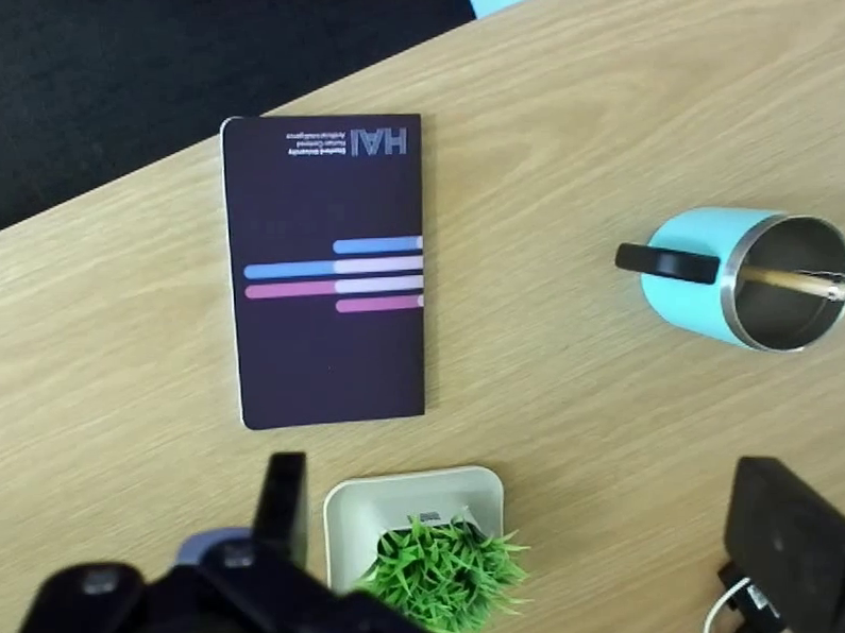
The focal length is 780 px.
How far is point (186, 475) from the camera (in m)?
0.564
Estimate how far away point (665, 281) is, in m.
0.549
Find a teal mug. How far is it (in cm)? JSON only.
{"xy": [697, 305], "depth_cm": 52.0}
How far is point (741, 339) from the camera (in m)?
0.502
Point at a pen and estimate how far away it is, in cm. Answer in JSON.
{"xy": [799, 283], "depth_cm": 50.5}
